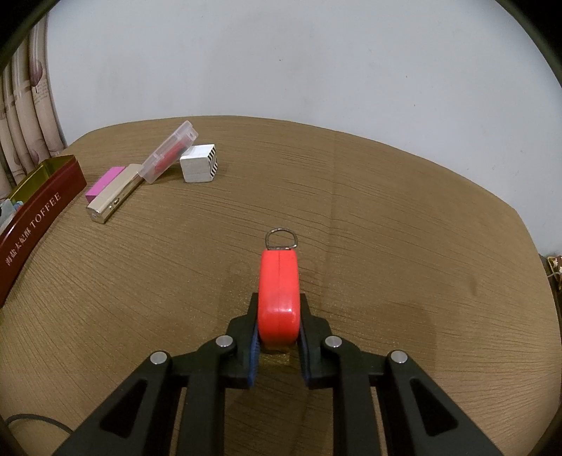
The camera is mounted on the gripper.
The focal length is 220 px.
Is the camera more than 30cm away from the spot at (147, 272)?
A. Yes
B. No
B.
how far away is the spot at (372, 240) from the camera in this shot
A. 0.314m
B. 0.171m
B.
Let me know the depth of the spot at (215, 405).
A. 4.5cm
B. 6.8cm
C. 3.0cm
A.
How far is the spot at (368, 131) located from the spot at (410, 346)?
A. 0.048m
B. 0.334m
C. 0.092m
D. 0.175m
B.
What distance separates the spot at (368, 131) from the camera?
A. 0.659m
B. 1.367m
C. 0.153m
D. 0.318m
D.
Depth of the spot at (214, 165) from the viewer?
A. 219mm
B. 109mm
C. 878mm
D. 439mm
A.
